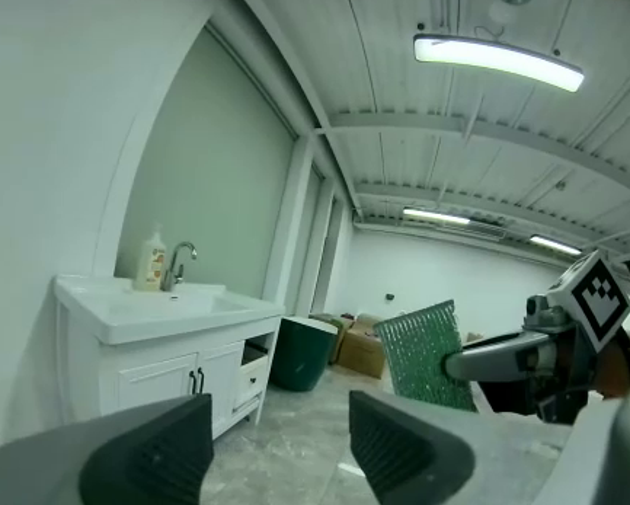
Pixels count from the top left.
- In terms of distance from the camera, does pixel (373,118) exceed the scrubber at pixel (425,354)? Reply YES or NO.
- YES
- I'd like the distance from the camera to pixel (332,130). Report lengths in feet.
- 8 feet
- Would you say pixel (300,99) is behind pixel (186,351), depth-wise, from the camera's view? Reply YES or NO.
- YES
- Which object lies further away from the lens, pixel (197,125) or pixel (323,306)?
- Pixel (323,306)
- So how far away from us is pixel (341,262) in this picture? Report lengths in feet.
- 14 feet
